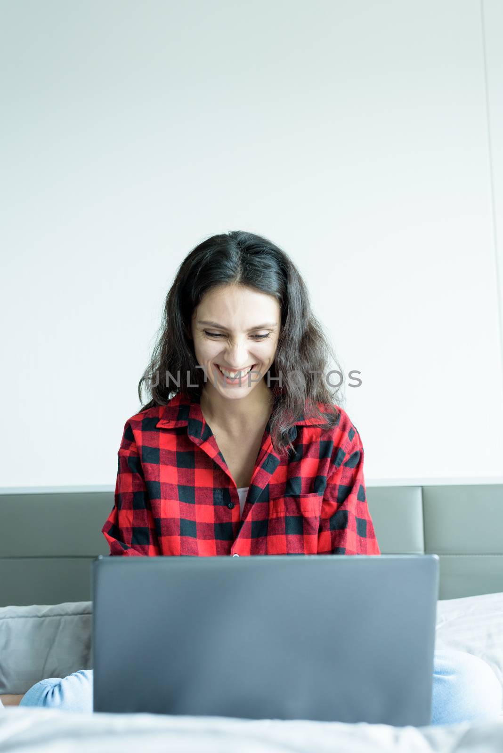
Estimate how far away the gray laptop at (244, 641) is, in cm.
70.6
